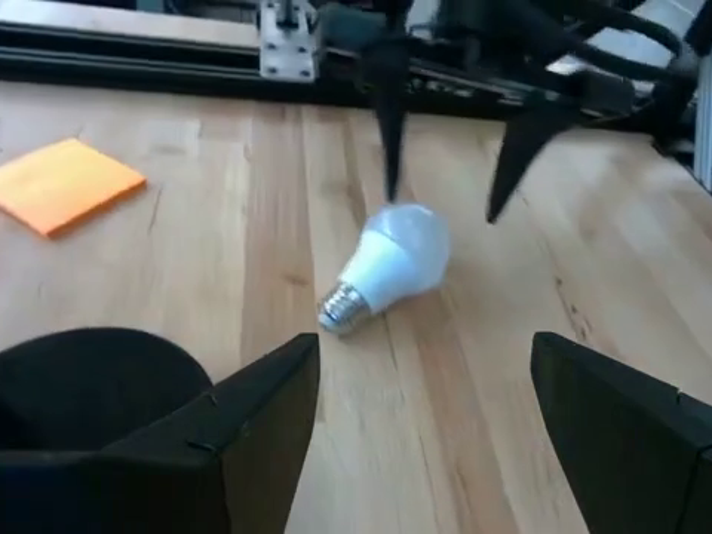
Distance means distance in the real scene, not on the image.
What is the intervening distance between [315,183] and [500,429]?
0.228 metres

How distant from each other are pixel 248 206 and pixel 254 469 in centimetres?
30.0

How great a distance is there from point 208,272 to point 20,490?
0.277 metres

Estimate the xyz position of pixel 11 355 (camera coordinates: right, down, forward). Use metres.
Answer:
(-0.148, 0.038, 0.216)

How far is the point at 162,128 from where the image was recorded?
40.5 cm

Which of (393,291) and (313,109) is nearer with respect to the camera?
(393,291)

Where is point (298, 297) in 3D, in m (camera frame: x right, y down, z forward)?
(-0.035, 0.019, 0.300)

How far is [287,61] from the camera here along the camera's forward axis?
0.469 meters

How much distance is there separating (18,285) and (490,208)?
27.7 cm

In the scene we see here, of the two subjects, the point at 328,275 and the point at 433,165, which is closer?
the point at 328,275

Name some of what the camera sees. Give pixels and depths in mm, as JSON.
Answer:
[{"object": "bulb", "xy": [386, 266], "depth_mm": 275}]

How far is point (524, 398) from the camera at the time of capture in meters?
0.269

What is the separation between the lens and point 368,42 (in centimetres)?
25.1

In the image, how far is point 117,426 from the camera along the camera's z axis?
19.8 cm

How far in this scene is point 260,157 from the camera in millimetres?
395

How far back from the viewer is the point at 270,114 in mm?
442

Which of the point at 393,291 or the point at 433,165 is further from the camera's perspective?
the point at 433,165

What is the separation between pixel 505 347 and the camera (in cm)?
29.3
